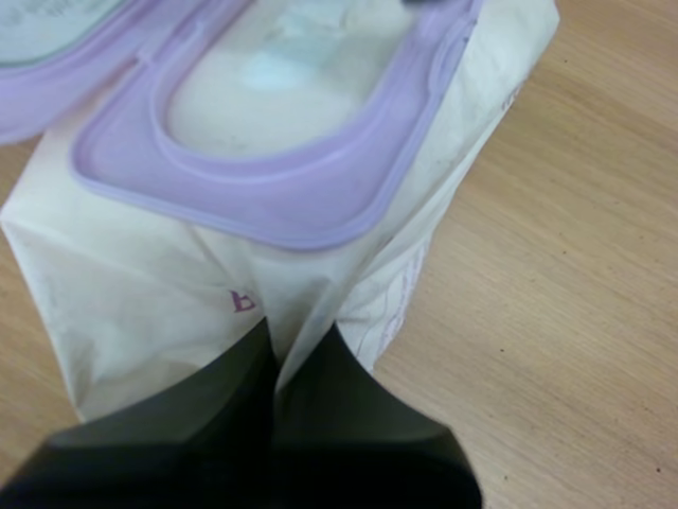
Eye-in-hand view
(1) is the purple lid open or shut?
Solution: open
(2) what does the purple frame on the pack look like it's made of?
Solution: plastic
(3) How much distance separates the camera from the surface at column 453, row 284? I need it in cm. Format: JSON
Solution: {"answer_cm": 15.7}
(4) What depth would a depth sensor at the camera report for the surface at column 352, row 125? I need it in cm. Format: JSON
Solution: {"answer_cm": 18.6}
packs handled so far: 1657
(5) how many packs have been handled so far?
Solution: 1657 packs
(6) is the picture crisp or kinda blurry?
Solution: a bit blurry
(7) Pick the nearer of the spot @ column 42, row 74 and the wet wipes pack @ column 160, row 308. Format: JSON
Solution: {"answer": "wet wipes pack"}
